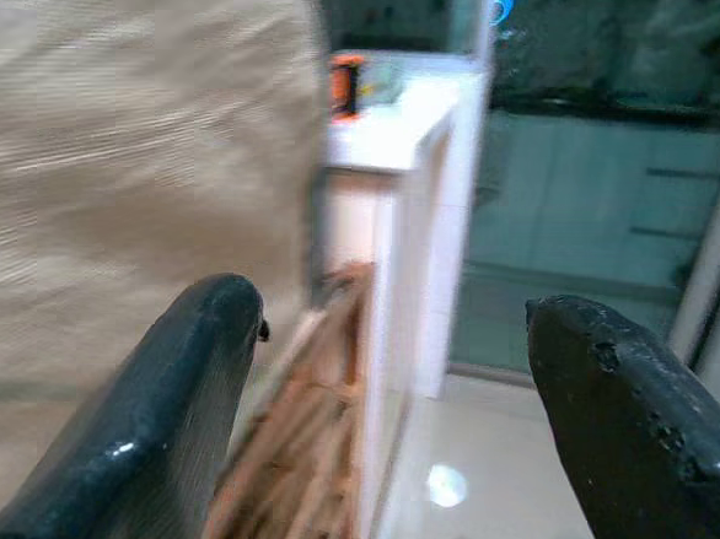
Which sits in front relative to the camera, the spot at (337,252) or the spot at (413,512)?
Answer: The spot at (337,252).
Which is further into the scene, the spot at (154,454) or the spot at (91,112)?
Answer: The spot at (91,112).
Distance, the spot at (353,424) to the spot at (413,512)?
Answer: About 14.0 in.
